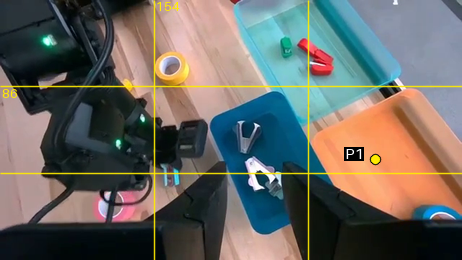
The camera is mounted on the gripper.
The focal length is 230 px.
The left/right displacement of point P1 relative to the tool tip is 226 millimetres to the right.
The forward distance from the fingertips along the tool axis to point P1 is 255 millimetres.
